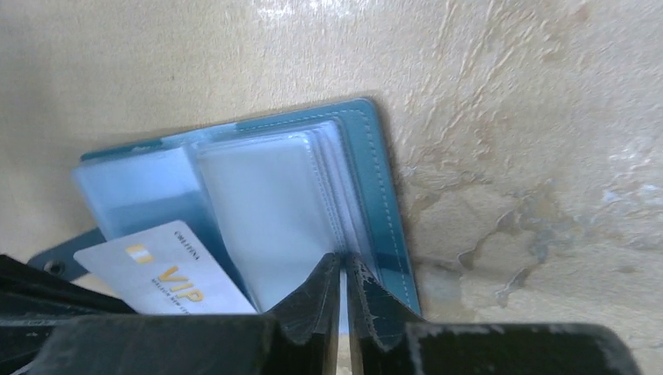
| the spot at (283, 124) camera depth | 5.7 inches |
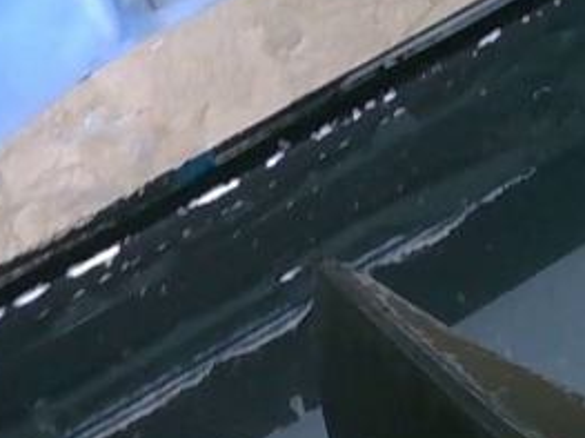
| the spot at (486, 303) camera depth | 16.1 inches |
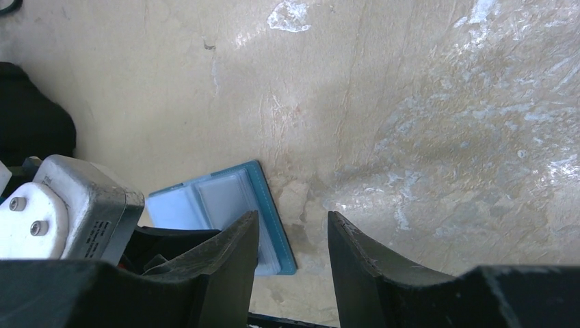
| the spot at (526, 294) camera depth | 1.2 inches |
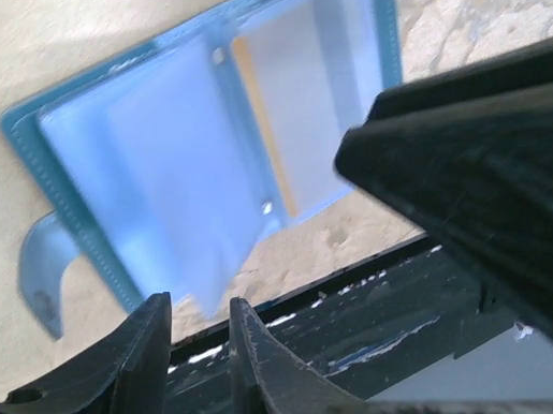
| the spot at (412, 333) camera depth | 12.7 inches |
